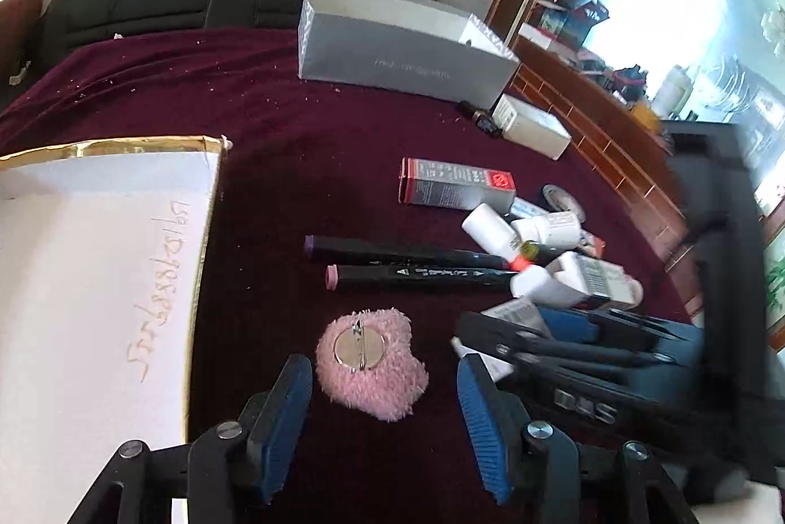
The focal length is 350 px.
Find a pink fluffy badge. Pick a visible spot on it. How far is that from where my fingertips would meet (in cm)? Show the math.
Where the fingertips would meet: at (379, 367), depth ≈ 13.1 cm
Pink fluffy badge: at (374, 374), depth ≈ 15.1 cm
Ahead = object depth − fingertip depth = 15.1 − 13.1 = 2.0 cm
Right of the fingertips ≈ -0.2 cm
Down from the fingertips ≈ 0.9 cm
Straight-line distance = √(ahead² + right² + down²) = √(2.0² + (-0.2)² + 0.9²) = 2.2 cm
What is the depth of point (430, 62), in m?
0.372
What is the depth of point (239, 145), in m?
0.261
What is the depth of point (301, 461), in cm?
13.9
